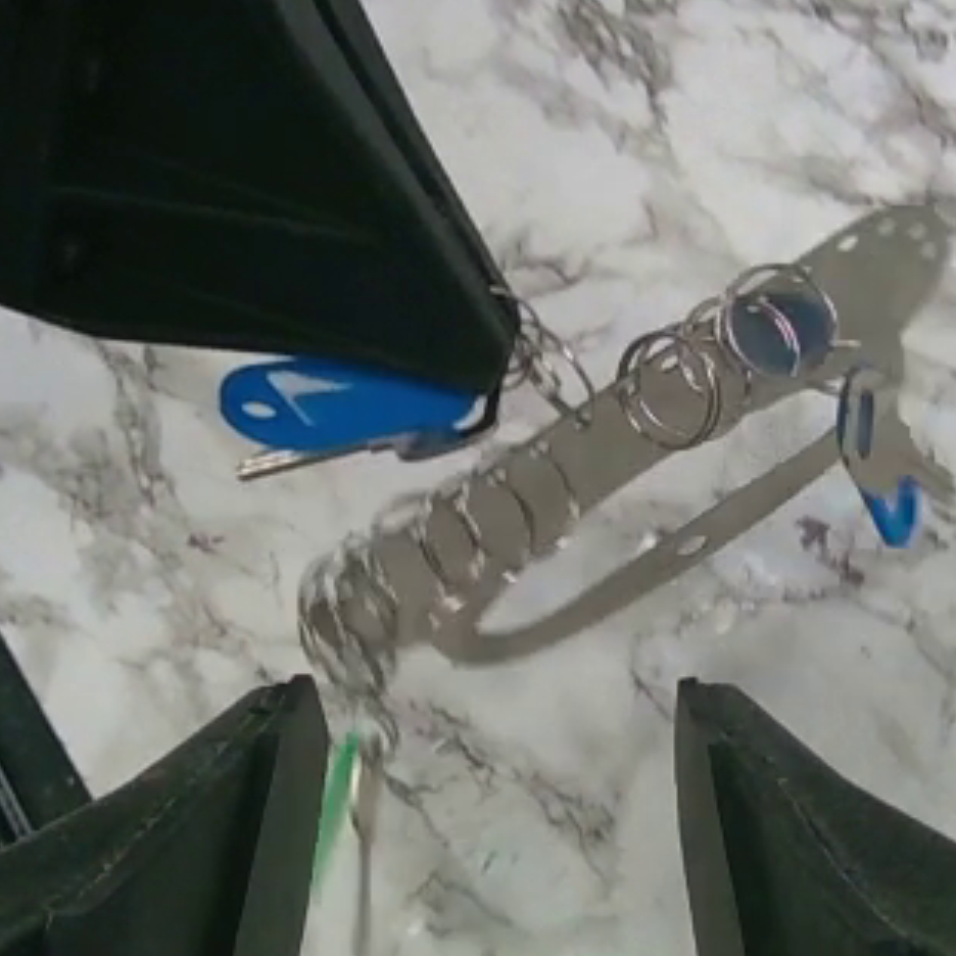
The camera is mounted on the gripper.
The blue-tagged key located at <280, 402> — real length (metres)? About 0.045 m.
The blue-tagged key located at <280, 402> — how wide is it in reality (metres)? That'd be about 0.014 m.
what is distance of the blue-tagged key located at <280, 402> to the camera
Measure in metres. The camera is 0.198 m from the blue-tagged key located at <280, 402>.
